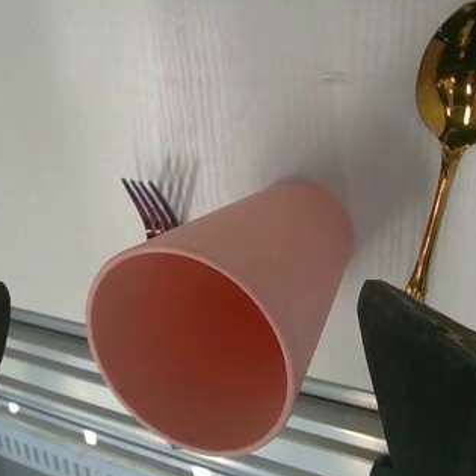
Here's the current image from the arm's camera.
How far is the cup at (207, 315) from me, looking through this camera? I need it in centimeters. 27.0
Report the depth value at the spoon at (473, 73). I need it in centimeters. 22.2
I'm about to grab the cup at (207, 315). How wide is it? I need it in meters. 0.081
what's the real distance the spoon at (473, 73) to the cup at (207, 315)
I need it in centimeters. 14.9
